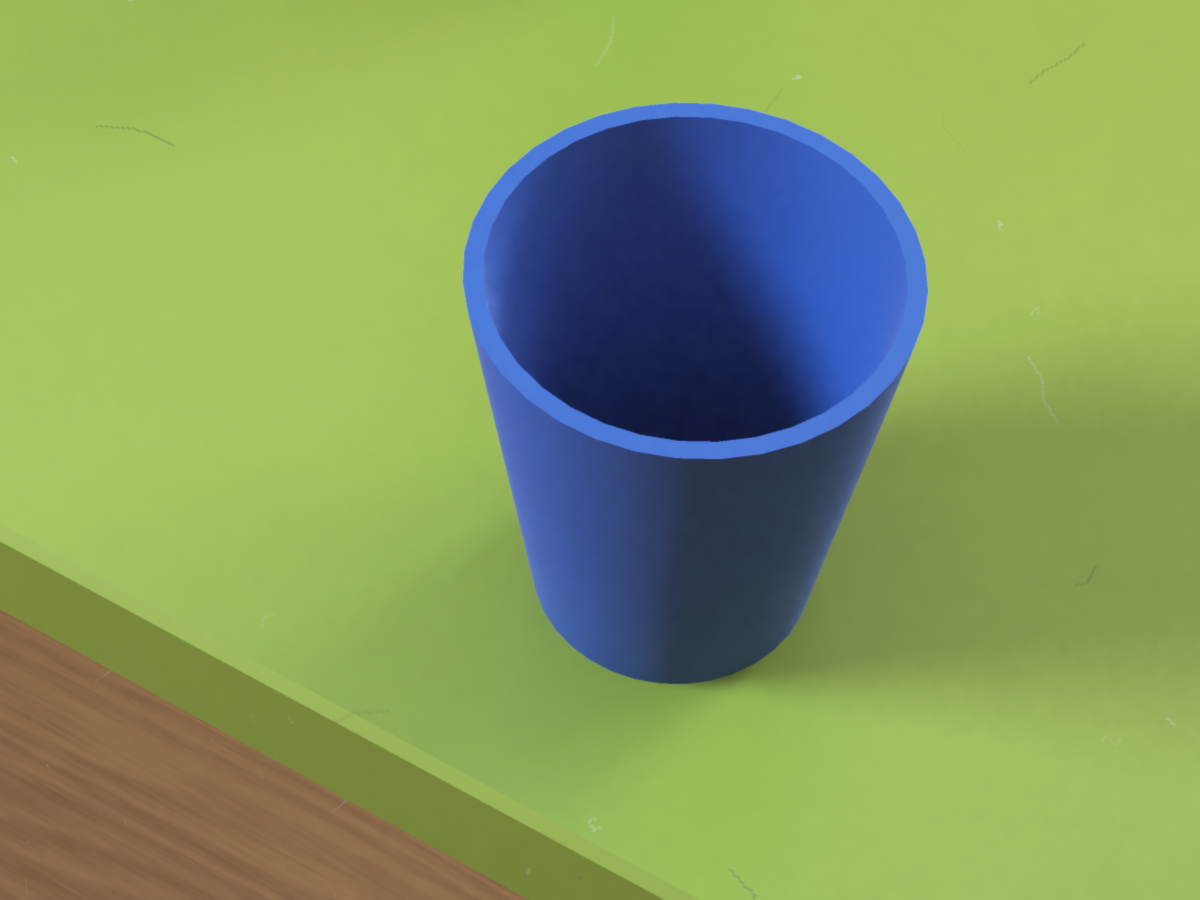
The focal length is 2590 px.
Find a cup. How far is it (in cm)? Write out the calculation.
Position in the image: (687, 338)
Edge pixels: (551, 621), (765, 114)
Size in pixels = √((765 − 551)² + (621 − 114)²) = 550 px
True size ≈ 9.3 cm
Distance = focal length × true size ÷ size in pixels = 2590 × 9.3 ÷ 550 = 43.8 cm
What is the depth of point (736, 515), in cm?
37.9
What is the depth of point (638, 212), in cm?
41.4
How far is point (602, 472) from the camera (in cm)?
37.2
